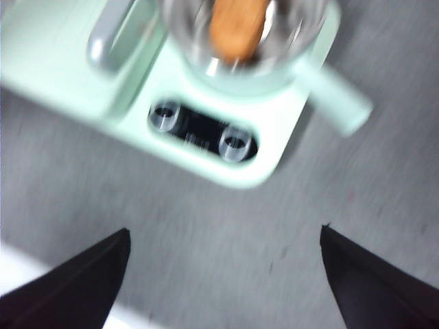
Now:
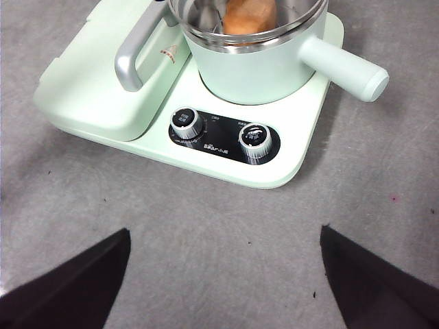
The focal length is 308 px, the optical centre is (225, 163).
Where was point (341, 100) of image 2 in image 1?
hidden
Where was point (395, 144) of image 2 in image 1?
[362, 148]
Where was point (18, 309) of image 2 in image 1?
on the gripper
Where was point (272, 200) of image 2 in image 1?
[244, 189]
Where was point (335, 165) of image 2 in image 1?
[304, 162]
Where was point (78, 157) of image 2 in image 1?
[49, 118]
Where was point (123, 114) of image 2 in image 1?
[100, 101]
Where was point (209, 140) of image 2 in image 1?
[191, 136]
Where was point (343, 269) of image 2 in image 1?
on the gripper
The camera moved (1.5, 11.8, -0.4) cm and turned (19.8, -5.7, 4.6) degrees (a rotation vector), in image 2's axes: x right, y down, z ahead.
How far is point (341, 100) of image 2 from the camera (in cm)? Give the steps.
Match in image 1: hidden, so can't triangulate
Depth by eye ≈ 40.4 cm
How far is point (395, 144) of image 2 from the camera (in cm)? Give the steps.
Match in image 1: (362, 148)
Lens distortion: small
With the camera's turn undone = (362, 148) rotated by (-19.8, 5.7, -4.6) degrees = (410, 246)
Parallax in y = 246 - 144 = 102 px
Pixels from centre = 246 - 163 = 83 px
Depth = (focal length · move down - pixels from centre · move ahead) / parallax = (308 · 11.8 - 83 · (-0.4)) / 102 = (3634.4 - (-33.2)) / 102 = 3667.6 / 102 = 36.0 cm
